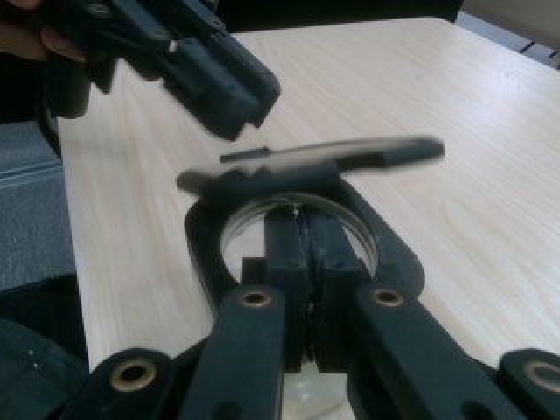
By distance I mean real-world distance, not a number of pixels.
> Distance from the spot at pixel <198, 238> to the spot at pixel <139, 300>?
10.3 cm
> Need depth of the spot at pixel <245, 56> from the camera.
17.0 cm
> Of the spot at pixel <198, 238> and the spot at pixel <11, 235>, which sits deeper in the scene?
the spot at pixel <11, 235>
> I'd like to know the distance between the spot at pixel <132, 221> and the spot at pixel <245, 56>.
13.9 cm
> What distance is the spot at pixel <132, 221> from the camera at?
25.0 cm
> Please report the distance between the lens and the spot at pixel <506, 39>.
152.8 cm
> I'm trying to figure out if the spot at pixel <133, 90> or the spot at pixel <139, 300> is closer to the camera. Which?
the spot at pixel <139, 300>
